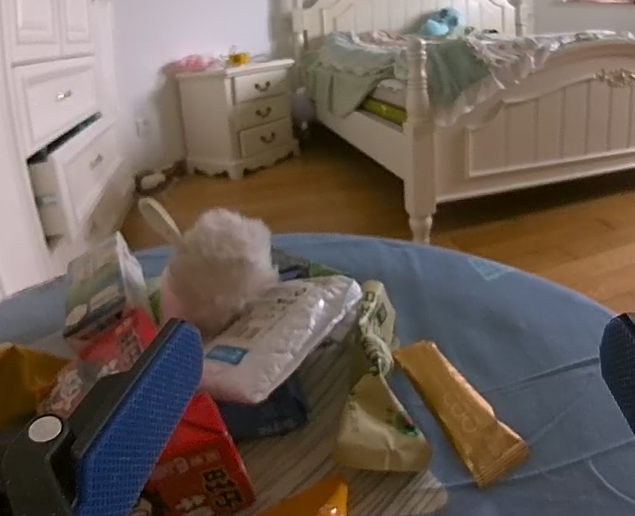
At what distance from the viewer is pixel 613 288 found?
1.268 m

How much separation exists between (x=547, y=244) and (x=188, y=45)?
7.479ft

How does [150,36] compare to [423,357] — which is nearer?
[423,357]

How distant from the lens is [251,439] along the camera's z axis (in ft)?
0.765

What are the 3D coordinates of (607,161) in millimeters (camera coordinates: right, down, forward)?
(1193, -379, 1755)

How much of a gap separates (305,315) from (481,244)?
60.20 inches

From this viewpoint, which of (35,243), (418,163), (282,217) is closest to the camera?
(35,243)

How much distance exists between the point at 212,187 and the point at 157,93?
0.652 metres

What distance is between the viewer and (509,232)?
5.588ft

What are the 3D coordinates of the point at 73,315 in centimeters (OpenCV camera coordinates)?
(-13.5, 3.5, 24.7)

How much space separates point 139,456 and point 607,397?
0.234 meters

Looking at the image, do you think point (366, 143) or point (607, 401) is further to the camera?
point (366, 143)

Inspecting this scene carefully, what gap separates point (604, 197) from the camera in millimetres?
1895

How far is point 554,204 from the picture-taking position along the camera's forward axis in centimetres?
189.8

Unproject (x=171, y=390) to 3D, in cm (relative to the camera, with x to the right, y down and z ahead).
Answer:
(-3.2, 2.9, 10.1)

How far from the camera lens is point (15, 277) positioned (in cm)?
88.9

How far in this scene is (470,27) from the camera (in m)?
3.274

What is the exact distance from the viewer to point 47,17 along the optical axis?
116.7 cm

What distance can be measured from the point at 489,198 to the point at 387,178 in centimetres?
55.2

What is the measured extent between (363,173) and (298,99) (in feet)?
2.637

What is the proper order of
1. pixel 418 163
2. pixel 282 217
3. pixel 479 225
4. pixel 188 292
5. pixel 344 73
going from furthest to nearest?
pixel 344 73, pixel 282 217, pixel 479 225, pixel 418 163, pixel 188 292

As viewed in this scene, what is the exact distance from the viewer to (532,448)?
208 mm

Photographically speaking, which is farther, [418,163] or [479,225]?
[479,225]
